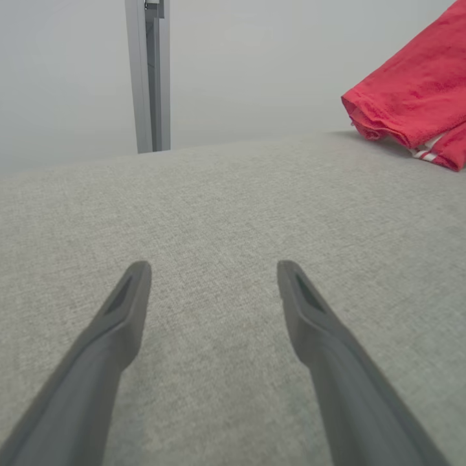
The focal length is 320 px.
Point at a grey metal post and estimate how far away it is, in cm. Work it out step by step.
Pixel: (148, 72)
Edge pixels: (130, 76), (169, 76)
Span in pixels = 169 - 130 = 39 px
Physical span ≈ 6.6 cm
Depth = focal length · physical span / span in pixels = 320 · 6.6 / 39 = 54.2 cm
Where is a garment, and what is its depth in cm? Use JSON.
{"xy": [459, 90], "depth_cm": 30.0}
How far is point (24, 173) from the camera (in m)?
0.26
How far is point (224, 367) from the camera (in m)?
0.11
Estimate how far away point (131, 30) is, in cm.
47.2
